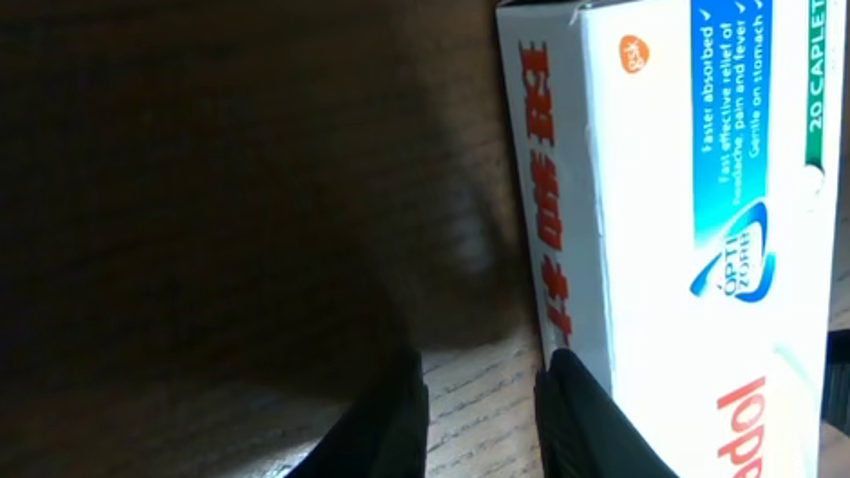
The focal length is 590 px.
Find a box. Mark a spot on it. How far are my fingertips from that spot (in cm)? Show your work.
Where the fingertips would meet: pixel (471, 381), depth: about 9.5 cm
Box: pixel (675, 64), depth: about 7.6 cm
Ahead = object depth - fingertip depth = 7.6 - 9.5 = -1.9 cm
Right of the fingertips: about 2.7 cm
Down from the fingertips: about -4.8 cm
Total distance = sqrt(ahead^2 + right^2 + down^2) = sqrt((-1.9)^2 + 2.7^2 + (-4.8)^2) = 5.8 cm
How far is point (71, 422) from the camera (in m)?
0.076
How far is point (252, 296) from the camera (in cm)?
8.4
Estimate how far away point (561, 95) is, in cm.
7.9
